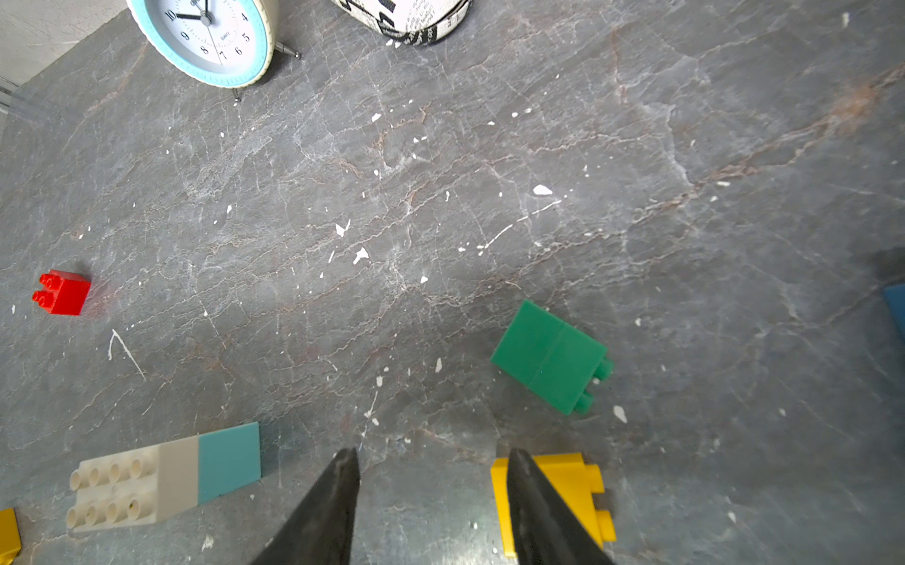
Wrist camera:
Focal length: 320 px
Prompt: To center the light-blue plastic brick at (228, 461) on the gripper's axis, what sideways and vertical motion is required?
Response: Move the gripper 4.7 inches to the left and 3.1 inches down.

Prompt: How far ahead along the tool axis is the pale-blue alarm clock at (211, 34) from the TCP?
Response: 8.2 inches in the pointing direction.

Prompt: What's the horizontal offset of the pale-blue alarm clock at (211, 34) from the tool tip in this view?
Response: Something like 6.3 inches to the left.

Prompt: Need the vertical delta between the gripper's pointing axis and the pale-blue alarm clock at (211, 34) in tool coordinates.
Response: I'd say 5.3 inches up.

